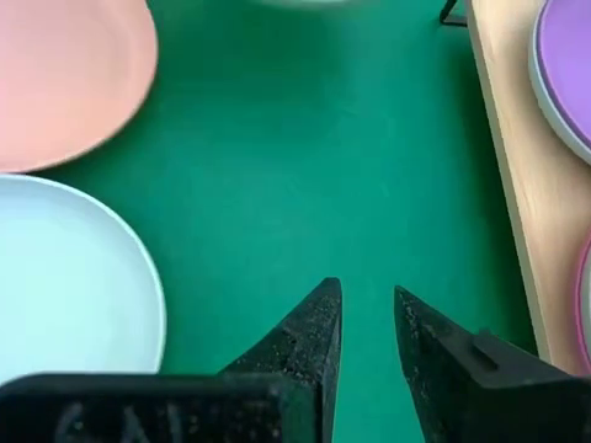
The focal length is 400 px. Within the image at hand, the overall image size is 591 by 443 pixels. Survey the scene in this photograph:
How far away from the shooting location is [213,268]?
11.16 inches

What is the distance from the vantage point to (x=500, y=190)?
1.101 feet

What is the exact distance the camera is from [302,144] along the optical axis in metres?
0.317

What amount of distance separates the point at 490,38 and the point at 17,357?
404mm

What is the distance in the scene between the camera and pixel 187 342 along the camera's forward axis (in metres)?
0.269

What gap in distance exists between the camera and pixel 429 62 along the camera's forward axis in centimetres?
35.7

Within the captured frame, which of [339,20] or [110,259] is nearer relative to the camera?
[110,259]

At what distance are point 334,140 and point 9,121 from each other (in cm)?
22.8

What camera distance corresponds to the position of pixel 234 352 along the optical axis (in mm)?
272

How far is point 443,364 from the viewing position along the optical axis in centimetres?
6.8

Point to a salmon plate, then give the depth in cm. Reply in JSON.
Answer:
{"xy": [26, 74], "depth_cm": 29.2}

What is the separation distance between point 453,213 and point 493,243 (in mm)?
42

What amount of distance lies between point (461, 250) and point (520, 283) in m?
0.058

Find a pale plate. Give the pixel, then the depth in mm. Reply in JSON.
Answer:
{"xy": [26, 283], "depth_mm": 259}

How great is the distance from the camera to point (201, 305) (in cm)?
27.6

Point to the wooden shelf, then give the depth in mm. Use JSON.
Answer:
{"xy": [511, 172], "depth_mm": 287}

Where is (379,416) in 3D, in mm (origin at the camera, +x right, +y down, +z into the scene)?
(59, 137, 276)

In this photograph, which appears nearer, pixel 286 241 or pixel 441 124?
pixel 286 241

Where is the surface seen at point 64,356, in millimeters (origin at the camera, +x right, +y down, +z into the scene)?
(-140, 82, 252)

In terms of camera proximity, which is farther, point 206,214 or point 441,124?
point 441,124
